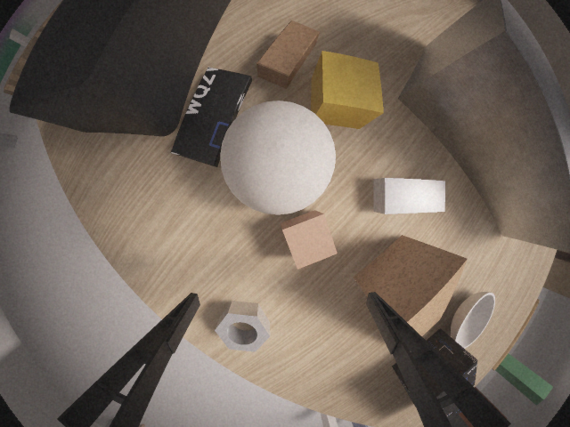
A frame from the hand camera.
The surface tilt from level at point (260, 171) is 23°.
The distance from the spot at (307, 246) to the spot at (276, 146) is 7.0 centimetres.
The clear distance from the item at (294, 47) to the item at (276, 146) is 3.1 centimetres.
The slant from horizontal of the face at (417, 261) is 90°.
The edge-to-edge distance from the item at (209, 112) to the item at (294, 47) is 0.6 centimetres.
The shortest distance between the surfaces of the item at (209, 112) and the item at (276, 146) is 1.5 centimetres.
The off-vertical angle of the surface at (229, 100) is 90°.
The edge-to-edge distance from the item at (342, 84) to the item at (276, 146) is 1.0 centimetres.
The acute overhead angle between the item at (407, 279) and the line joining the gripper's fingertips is 53°.
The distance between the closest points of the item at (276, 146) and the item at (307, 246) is 0.9 centimetres.
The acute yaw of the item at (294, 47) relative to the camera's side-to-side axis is 63°.
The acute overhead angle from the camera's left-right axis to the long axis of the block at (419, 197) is 2°.
